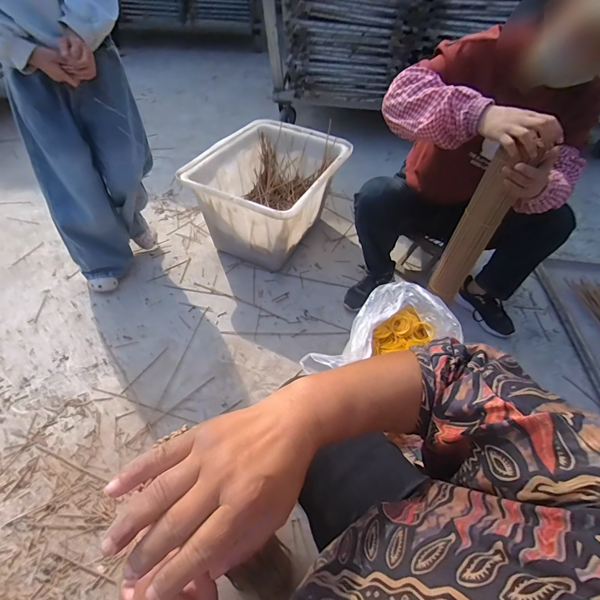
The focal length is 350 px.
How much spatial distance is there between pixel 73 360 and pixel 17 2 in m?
0.834

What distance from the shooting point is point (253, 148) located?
1392mm

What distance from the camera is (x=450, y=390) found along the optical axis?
29.7 cm

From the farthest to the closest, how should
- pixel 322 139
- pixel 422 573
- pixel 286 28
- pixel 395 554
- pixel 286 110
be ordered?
1. pixel 286 110
2. pixel 286 28
3. pixel 322 139
4. pixel 395 554
5. pixel 422 573

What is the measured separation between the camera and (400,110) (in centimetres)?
76.5

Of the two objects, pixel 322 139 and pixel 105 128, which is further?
pixel 322 139

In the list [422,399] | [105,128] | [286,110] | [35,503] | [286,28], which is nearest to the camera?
[422,399]

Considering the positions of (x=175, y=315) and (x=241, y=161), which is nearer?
(x=175, y=315)

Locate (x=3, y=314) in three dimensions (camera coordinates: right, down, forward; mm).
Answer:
(-930, 44, 1086)

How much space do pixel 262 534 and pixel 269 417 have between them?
7.4 cm

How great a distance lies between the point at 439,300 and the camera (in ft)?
2.324

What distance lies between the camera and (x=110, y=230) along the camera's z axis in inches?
42.74

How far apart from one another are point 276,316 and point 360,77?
1365mm

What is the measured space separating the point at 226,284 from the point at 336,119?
1.273 m

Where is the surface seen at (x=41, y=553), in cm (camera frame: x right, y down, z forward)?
(-52.9, 51.9, 71.0)

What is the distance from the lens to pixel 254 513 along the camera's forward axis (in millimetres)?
209

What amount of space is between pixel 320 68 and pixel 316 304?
4.230 feet

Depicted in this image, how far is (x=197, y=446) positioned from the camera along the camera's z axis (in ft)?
0.761

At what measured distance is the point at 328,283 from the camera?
4.117 ft

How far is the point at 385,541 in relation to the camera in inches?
10.59

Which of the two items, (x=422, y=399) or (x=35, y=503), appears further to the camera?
(x=35, y=503)

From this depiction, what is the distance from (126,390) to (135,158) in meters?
0.650

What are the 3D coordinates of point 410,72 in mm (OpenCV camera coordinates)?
(245, -503, 766)
